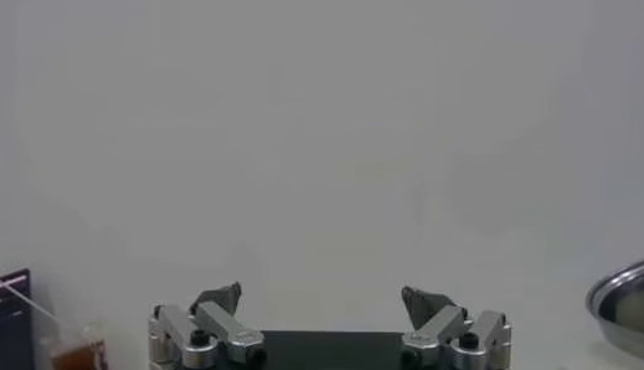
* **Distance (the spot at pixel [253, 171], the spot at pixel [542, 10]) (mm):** 515
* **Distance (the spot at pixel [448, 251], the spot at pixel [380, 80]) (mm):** 292
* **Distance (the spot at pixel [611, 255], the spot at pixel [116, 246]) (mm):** 807
